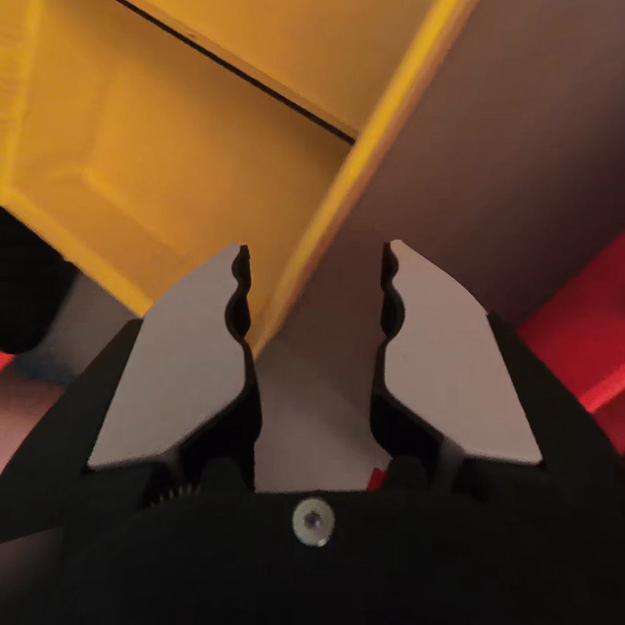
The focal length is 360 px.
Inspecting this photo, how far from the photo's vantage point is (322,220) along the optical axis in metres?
0.109

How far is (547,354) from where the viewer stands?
0.136m

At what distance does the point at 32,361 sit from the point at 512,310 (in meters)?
0.410

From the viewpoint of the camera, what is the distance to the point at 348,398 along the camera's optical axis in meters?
0.246

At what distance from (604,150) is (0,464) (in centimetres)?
39.9

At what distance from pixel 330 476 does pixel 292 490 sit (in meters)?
0.037

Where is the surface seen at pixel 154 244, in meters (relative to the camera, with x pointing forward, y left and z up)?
(0.249, 0.109, 0.049)

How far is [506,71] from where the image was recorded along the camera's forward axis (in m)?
0.153

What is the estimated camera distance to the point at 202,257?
0.250 m

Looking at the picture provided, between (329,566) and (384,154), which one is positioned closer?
(329,566)

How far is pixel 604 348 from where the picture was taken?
0.344ft

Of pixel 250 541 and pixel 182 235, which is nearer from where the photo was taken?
pixel 250 541

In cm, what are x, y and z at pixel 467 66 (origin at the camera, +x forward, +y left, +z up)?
(15.8, -7.4, 11.8)

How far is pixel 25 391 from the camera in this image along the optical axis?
299 millimetres

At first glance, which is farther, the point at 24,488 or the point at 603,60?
the point at 603,60

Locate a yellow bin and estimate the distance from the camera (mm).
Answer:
(177,97), 215 mm

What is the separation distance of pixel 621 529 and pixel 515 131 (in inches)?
6.50

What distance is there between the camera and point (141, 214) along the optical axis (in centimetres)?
25.5

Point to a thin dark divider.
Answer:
(158, 21)
